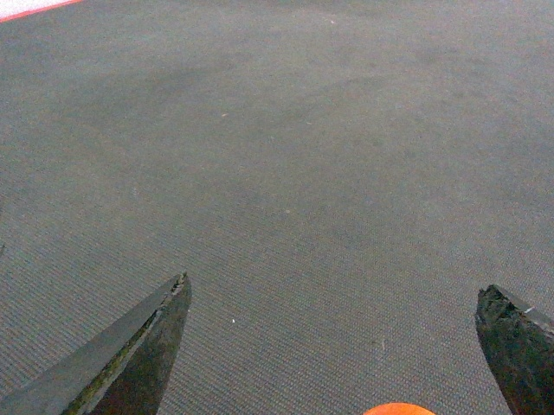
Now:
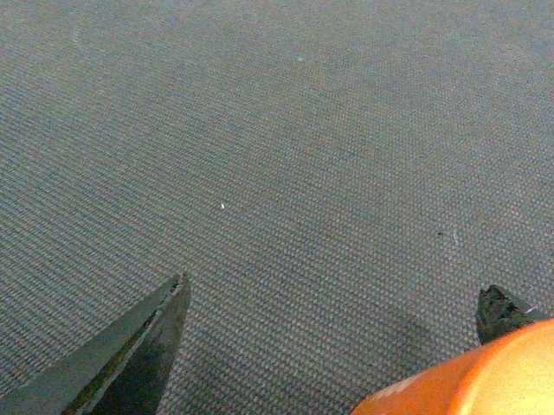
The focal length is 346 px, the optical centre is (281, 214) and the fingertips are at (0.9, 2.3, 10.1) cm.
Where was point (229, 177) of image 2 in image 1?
[238, 300]
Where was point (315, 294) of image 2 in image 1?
[291, 383]
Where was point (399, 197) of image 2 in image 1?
[348, 316]
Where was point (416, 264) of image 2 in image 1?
[357, 363]
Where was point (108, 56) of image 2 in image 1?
[157, 206]
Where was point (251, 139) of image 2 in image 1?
[253, 272]
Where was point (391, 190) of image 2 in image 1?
[343, 311]
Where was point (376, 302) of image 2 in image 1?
[330, 389]
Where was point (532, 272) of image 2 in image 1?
[430, 369]
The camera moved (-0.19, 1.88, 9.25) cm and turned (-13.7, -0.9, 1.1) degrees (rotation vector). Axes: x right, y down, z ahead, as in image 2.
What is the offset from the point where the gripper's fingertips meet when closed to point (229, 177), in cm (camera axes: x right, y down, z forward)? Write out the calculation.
Match in image 1: (238, 300)
Lens distortion: small
With the camera's turn undone = (238, 300) rotated by (13.7, 0.9, -1.1) degrees = (246, 216)
Parallax in y = 216 − 177 = 39 px
Pixels from centre = 216 − 214 = 2 px
Depth = (focal length × move down − pixels from centre × move ahead) / parallax = (346 × 1.88 − 2 × 9.25) / 39 = (650.48 − 18.5) / 39 = 631.98 / 39 = 16.2 cm
Right of the camera = (x − centre x) × depth / focal length = (229 − 281) × 16.2 / 346 = -2.4 cm
Down from the camera = (y − centre y) × depth / focal length = (177 − 214) × 16.2 / 346 = -1.7 cm
From the fingertips = (right, down, depth) − fingertips = (-2.4, -1.7, 16.2) − (0.9, 2.3, 10.1) = (-3.3, -4.0, 6.1) cm
Between the fingers? no
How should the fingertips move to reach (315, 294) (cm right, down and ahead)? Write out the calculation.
Match in image 1: (291, 383)
Lens distortion: small
With the camera's turn undone = (291, 383) rotated by (13.7, 0.9, -1.1) degrees = (298, 289)
Parallax in x = 298 − 315 = -17 px
Pixels from centre = 298 − 281 = 17 px
Depth = (focal length × move right − pixels from centre × move ahead) / parallax = (346 × (-0.19) − 17 × 9.25) / (-17) = (-65.74 − 157.25) / (-17) = -222.99 / (-17) = 13.1 cm
Right of the camera = (x − centre x) × depth / focal length = (315 − 281) × 13.1 / 346 = 1.3 cm
Down from the camera = (y − centre y) × depth / focal length = (294 − 214) × 13.1 / 346 = 3.0 cm
From the fingertips = (right, down, depth) − fingertips = (1.3, 3.0, 13.1) − (0.9, 2.3, 10.1) = (0.4, 0.7, 3.0) cm
Between the fingers? no
